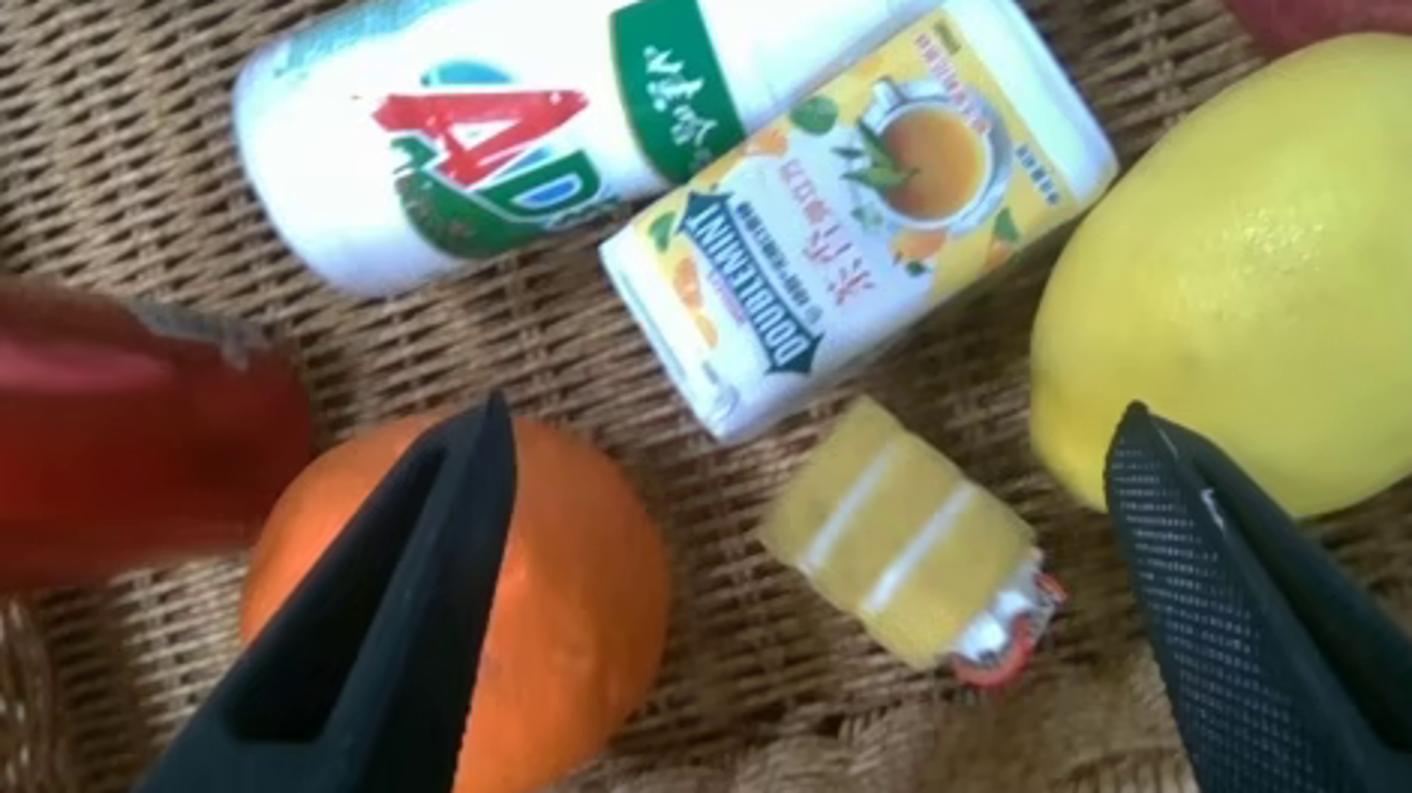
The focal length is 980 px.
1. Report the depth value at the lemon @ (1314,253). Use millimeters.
approximately 129 millimetres
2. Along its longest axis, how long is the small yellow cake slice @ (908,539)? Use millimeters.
approximately 43 millimetres
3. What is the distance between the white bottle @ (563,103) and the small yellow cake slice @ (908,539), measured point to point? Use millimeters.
approximately 95 millimetres
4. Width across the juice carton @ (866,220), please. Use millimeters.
approximately 41 millimetres
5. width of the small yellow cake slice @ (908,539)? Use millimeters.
approximately 26 millimetres
